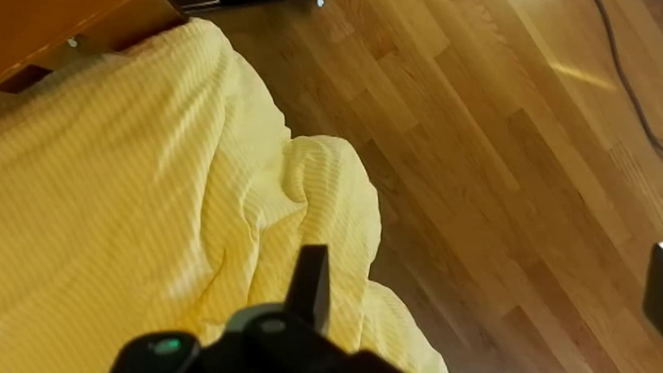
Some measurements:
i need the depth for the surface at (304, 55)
roughly 66.1 in
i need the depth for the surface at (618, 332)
roughly 72.9 in
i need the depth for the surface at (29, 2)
roughly 21.0 in
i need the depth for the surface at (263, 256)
roughly 23.2 in
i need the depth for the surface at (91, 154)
roughly 22.4 in
